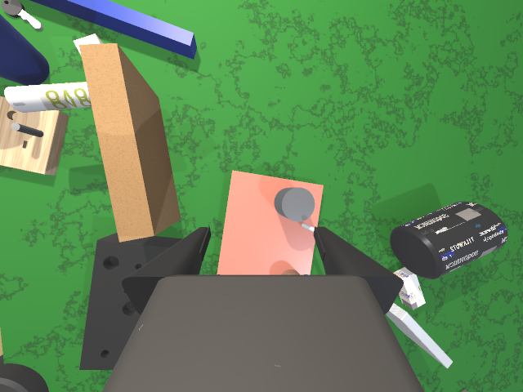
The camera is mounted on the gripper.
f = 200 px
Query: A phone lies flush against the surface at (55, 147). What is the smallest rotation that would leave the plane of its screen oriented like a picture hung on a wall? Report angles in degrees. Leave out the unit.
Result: 1
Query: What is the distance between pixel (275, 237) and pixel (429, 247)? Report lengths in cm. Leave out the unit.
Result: 19
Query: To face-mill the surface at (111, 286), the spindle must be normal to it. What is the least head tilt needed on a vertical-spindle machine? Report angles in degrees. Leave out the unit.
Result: 0
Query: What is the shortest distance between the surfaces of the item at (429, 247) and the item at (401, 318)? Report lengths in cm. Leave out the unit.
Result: 5
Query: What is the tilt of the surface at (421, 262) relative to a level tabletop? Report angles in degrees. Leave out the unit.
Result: 90
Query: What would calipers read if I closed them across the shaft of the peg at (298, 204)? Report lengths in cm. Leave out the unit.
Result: 4
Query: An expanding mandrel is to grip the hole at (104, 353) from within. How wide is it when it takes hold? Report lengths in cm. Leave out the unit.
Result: 1
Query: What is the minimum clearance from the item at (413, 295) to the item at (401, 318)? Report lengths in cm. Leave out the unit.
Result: 2
